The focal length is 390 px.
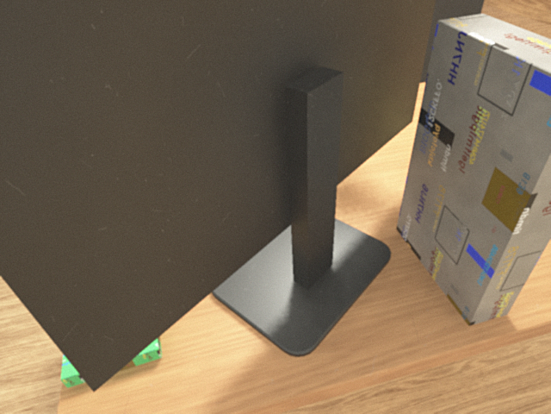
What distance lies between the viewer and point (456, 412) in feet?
3.160

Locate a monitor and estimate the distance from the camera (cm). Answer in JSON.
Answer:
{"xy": [194, 162], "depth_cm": 30.1}

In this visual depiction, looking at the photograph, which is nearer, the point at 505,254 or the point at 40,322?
the point at 40,322

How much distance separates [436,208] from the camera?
0.478 m

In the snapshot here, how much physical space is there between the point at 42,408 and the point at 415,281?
41.06 inches

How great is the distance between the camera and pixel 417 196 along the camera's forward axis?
513 millimetres

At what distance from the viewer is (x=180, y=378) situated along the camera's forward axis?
1.436ft

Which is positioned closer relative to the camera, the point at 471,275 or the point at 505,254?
the point at 505,254

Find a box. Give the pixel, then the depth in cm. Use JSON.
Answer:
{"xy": [481, 164], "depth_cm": 38.5}

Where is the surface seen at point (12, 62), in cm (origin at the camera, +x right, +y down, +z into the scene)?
(-12.6, -6.9, 18.6)

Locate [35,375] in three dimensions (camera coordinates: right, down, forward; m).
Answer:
(-0.676, 0.475, 1.099)

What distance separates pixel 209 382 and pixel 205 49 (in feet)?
1.132

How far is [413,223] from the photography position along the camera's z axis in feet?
1.771

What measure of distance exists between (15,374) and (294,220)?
3.628ft

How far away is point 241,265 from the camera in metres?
0.411

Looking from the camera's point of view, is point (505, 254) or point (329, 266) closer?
point (505, 254)

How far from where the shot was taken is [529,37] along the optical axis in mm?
349

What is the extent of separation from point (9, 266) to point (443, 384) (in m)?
1.078

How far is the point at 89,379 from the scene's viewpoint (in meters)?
0.310
